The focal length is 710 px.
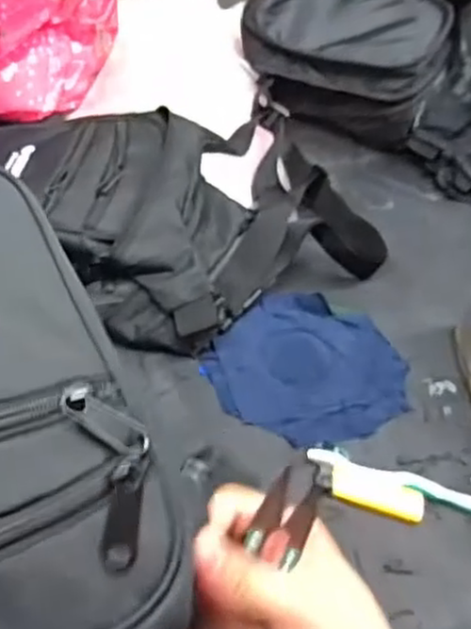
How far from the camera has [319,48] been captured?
2.937ft

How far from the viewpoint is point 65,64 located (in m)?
0.895

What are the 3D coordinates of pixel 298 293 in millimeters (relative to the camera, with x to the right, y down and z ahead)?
(57, -22, 729)

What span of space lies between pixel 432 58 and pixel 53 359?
0.765m

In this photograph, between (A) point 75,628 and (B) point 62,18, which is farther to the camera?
(B) point 62,18

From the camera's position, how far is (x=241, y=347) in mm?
689

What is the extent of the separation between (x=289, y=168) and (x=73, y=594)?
67.9 cm

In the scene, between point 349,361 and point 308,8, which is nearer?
point 349,361

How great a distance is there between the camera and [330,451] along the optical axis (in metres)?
0.608

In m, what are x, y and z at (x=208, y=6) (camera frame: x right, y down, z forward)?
(-0.049, -0.519, 1.187)

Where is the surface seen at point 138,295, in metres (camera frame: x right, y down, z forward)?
(-0.093, -0.018, 0.658)

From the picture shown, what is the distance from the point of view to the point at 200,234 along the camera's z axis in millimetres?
725

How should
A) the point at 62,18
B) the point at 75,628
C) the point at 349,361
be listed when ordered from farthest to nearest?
the point at 62,18 > the point at 349,361 > the point at 75,628

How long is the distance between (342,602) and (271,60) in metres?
0.750

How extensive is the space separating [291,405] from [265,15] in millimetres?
529

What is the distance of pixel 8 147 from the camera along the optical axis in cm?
72.2

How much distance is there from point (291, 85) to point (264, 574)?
0.747 m

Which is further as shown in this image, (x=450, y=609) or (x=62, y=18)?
(x=62, y=18)

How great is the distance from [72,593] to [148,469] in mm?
55

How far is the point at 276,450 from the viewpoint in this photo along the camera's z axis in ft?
2.005

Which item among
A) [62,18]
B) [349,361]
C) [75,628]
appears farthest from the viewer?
[62,18]

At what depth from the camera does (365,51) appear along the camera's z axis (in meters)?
0.884

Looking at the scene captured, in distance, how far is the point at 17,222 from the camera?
0.309 m
